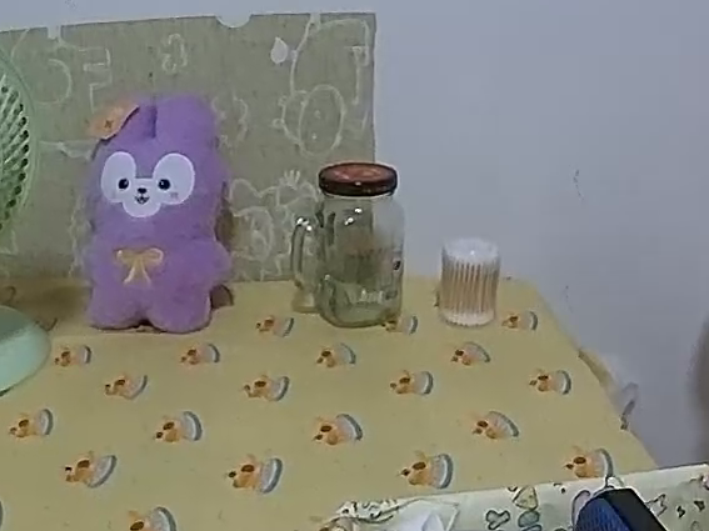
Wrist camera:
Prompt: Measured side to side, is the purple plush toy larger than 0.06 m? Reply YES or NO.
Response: YES

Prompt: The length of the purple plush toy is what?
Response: close to 0.225 m

